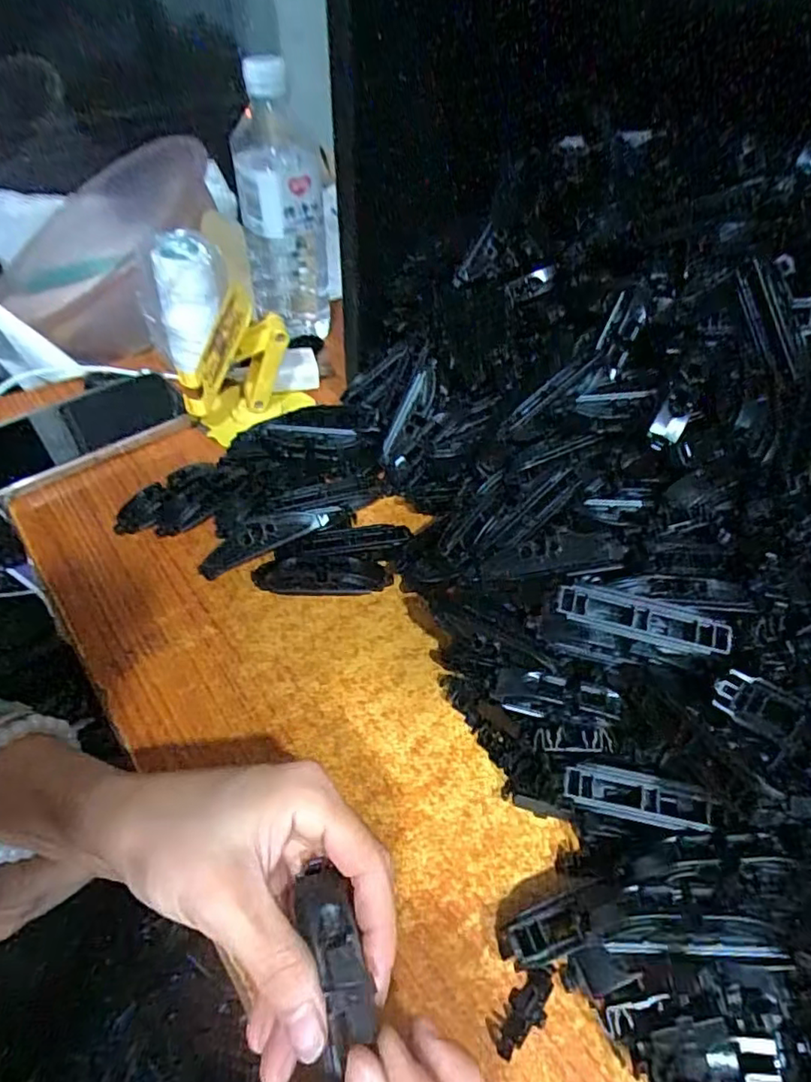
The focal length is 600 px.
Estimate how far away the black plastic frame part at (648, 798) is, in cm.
26.0
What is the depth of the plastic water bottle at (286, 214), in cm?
51.6
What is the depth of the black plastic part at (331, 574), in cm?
37.1
